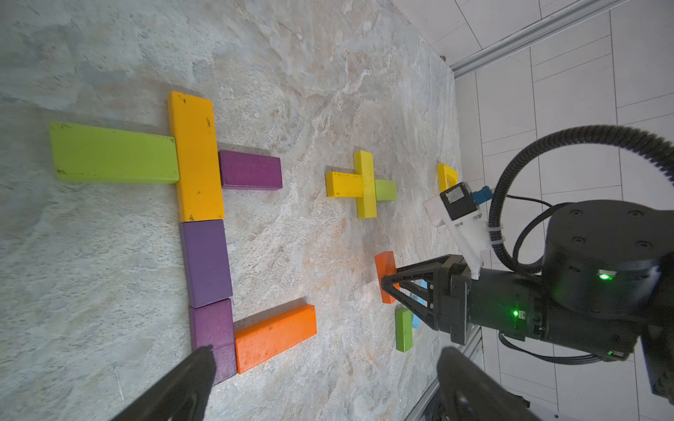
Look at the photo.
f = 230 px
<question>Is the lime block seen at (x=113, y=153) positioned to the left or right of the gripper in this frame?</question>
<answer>Left</answer>
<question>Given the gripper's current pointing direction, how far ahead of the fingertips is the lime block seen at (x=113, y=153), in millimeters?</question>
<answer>83mm</answer>
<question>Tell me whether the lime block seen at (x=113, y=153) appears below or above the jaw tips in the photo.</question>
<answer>Above</answer>
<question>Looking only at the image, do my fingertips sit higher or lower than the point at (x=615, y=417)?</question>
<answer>Higher</answer>
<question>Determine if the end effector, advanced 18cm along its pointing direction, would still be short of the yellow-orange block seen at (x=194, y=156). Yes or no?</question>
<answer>No</answer>
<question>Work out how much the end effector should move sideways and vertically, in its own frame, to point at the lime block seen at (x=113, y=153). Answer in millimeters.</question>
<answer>Left: 130mm, then up: 58mm</answer>
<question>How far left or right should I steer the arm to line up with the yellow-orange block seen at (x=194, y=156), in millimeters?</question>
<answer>Left: 99mm</answer>
